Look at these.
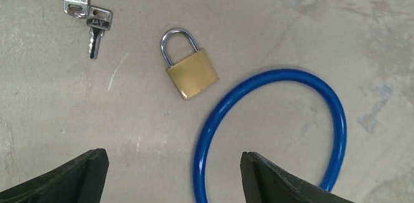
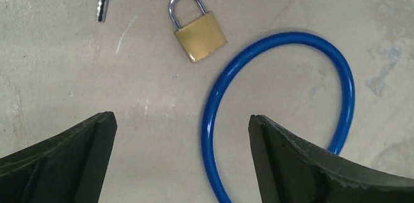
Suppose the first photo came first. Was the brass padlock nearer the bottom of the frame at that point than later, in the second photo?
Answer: yes
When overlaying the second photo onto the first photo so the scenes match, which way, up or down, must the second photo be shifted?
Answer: down
